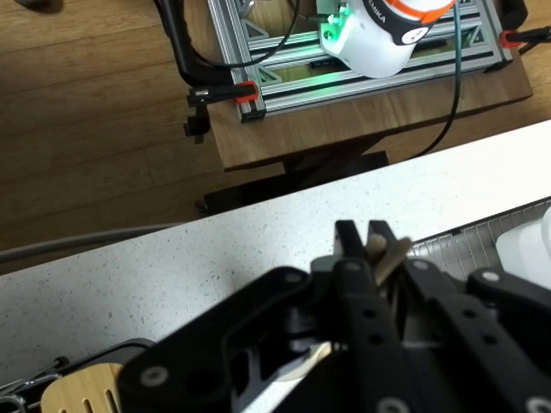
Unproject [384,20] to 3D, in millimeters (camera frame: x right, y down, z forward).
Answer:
(149, -253, 571)

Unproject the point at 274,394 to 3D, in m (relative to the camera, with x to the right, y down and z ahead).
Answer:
(0.000, 0.051, 0.113)

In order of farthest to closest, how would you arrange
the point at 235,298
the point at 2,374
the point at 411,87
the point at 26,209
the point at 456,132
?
the point at 456,132
the point at 26,209
the point at 411,87
the point at 2,374
the point at 235,298

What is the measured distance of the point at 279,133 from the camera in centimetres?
68.5

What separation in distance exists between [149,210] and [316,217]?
0.97 metres

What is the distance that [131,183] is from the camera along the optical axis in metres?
1.36

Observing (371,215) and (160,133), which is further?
(160,133)

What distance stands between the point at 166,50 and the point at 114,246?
117.6cm

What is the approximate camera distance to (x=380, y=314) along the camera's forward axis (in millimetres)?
97

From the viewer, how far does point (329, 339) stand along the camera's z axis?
0.404 feet

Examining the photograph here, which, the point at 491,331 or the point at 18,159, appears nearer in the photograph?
the point at 491,331

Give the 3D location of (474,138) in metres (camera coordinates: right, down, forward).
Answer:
(0.745, -0.254, 1.560)

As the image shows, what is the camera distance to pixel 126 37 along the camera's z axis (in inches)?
56.84

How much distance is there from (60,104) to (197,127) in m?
0.87

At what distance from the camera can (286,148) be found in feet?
2.25

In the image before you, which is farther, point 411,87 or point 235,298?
point 411,87

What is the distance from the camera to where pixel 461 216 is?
535 millimetres

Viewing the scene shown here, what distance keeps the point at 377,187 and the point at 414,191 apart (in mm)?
49

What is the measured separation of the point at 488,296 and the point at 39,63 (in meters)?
1.59

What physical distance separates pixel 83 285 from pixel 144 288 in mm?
62

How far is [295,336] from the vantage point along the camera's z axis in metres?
0.12

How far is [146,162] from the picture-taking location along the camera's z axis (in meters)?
1.38

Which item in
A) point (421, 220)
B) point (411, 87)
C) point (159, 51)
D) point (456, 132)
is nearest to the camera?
point (421, 220)
